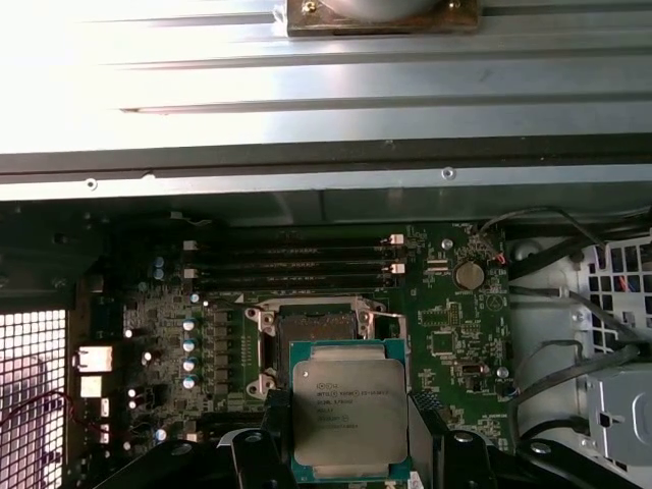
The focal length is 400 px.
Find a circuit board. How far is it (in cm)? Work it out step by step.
Location: (440, 280)
Edge pixels: (123, 326), (509, 337)
Size in pixels = √((509 - 123)² + (337 - 326)²) = 386 px
Real size ≈ 28.6 cm
Depth = focal length × real size / size in pixels = 400 × 28.6 / 386 = 29.6 cm
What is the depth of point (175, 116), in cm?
32.5
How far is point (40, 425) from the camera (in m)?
0.240
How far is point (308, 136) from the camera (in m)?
0.321
